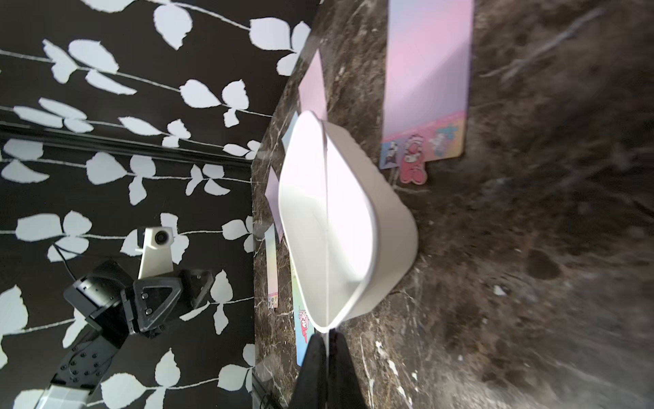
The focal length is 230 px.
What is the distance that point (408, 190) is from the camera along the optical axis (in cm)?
23.1

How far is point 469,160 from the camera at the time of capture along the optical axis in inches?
7.11

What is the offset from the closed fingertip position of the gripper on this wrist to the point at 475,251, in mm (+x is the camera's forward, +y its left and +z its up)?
(79, -114, 22)

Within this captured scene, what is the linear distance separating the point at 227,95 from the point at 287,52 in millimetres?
217

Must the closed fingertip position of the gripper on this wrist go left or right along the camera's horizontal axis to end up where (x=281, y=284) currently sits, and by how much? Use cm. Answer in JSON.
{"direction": "left", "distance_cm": 10.5}

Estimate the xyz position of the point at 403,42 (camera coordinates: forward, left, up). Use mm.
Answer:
(245, -85, 168)

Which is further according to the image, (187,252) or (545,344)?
(187,252)

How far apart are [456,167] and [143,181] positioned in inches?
37.71

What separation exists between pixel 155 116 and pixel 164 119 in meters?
0.02

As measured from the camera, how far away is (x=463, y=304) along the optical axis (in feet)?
0.59

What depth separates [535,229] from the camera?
0.471ft

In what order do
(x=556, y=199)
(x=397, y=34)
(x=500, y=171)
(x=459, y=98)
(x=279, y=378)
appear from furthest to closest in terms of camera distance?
1. (x=279, y=378)
2. (x=397, y=34)
3. (x=459, y=98)
4. (x=500, y=171)
5. (x=556, y=199)

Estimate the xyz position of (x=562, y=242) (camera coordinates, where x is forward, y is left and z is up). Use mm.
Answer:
(133, -139, -17)

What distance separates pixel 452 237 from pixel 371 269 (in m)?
0.07

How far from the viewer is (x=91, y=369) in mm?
332

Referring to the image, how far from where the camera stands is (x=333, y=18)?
1.245 feet

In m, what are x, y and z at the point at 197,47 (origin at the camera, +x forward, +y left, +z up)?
(0.506, 0.279, 0.336)

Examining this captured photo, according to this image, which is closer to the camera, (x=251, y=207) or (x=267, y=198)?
(x=267, y=198)

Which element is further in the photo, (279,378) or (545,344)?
(279,378)

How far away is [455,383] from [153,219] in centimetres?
91.9

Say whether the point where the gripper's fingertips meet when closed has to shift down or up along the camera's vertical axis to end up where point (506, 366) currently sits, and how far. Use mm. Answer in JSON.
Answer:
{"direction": "down", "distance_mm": 47}

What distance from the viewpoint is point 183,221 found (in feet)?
2.70

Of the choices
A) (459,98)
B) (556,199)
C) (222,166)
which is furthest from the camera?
(222,166)

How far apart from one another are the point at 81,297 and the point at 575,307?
0.54 m

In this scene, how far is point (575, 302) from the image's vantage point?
0.418ft

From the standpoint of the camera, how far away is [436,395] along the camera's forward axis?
7.69 inches

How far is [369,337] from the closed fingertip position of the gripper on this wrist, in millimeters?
207
